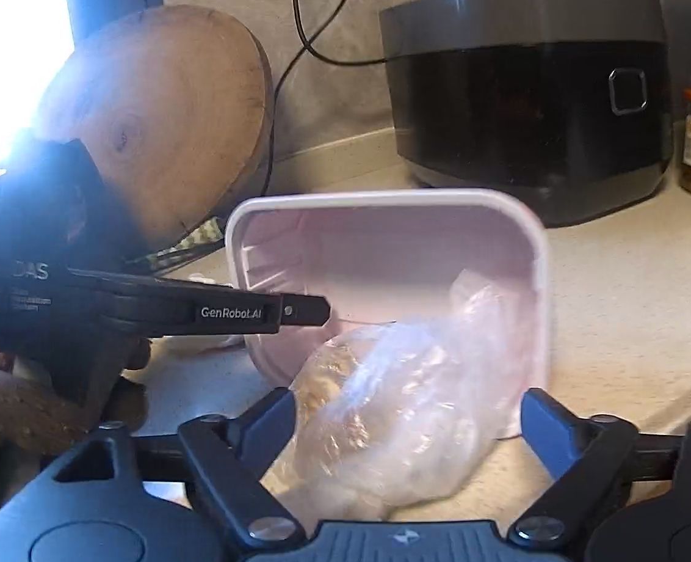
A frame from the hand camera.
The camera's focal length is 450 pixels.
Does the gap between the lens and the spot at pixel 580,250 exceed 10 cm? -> Yep
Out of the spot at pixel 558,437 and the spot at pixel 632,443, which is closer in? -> The spot at pixel 632,443
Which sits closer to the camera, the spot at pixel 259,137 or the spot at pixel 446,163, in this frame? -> The spot at pixel 446,163
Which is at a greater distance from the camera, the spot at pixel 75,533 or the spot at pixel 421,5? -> The spot at pixel 421,5
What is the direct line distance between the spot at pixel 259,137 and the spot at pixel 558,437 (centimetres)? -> 48.3 cm
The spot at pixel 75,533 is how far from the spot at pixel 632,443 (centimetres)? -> 10.0 cm
